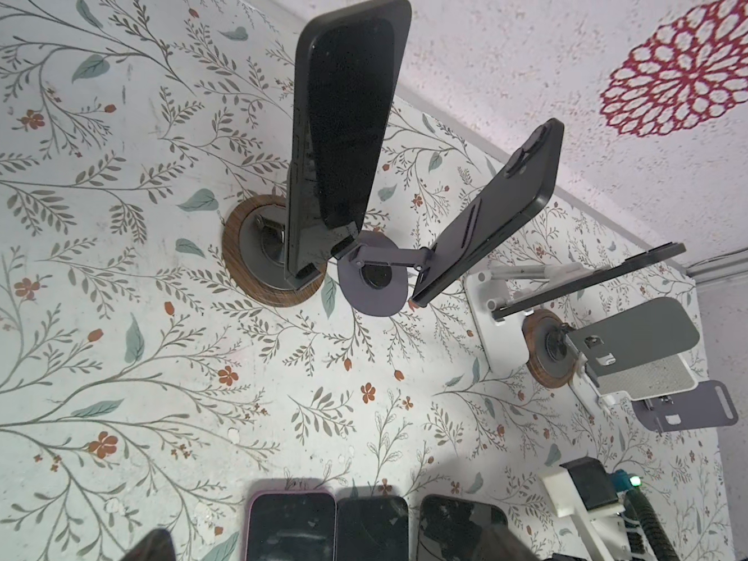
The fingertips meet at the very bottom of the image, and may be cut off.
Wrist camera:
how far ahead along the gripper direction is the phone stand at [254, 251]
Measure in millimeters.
Around 245 mm to go.
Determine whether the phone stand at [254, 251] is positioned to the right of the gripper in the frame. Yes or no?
no
